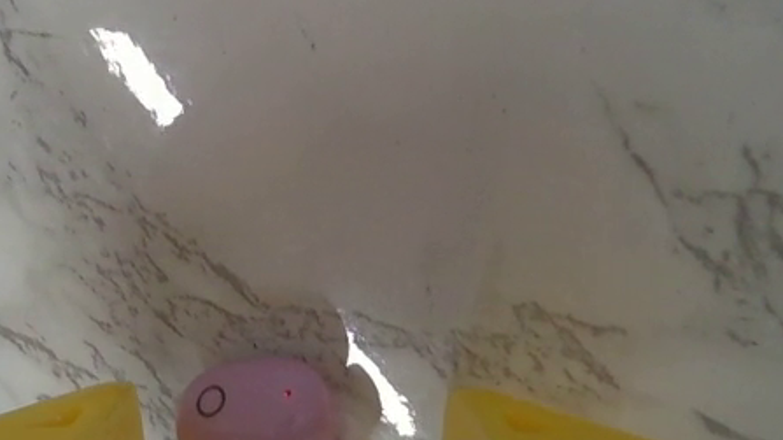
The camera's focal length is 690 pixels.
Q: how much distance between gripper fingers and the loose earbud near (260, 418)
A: Something like 0.8cm.
